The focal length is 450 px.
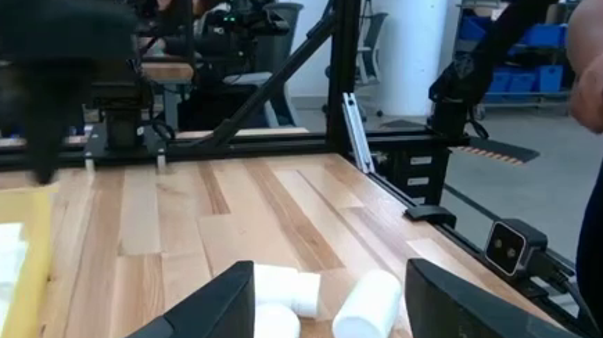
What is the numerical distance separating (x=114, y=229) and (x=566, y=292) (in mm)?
470

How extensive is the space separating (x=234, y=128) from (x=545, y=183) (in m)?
2.673

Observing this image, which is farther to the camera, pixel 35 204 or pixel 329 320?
pixel 35 204

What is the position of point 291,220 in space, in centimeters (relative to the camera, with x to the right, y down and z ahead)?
(-1.2, 6.4, 54.7)

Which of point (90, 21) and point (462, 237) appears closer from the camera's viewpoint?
point (90, 21)

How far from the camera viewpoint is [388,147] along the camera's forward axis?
83.8 cm

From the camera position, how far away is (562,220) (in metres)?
2.345

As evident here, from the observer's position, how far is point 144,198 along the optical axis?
0.591 meters

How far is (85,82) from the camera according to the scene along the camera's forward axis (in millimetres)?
257

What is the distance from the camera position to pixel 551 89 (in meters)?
3.962

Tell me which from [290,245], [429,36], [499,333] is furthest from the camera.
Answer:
[429,36]

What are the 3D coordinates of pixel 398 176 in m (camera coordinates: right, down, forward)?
(0.184, 0.016, 0.861)

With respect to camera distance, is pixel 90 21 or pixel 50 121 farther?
pixel 50 121

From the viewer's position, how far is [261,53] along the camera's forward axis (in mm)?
2010

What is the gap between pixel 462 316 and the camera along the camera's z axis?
0.076 metres

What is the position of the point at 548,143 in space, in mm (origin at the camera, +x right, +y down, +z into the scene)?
(2016, -205, 3705)

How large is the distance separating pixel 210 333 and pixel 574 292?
1.412ft

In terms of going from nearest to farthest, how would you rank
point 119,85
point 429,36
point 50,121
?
1. point 50,121
2. point 119,85
3. point 429,36

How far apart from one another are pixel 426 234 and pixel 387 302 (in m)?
0.206

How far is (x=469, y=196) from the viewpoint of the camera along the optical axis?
103.29 inches

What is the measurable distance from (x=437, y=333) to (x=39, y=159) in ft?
0.814

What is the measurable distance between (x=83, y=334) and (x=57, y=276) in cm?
9.8

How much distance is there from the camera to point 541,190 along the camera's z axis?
2.741 m
